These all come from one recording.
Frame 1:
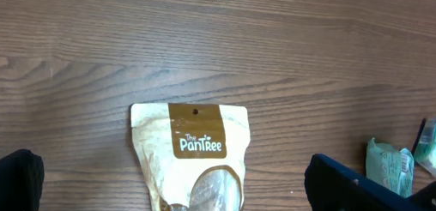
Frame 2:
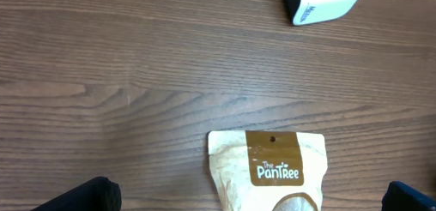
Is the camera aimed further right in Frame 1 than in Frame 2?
Yes.
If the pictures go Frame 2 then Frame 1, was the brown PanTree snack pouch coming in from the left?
No.
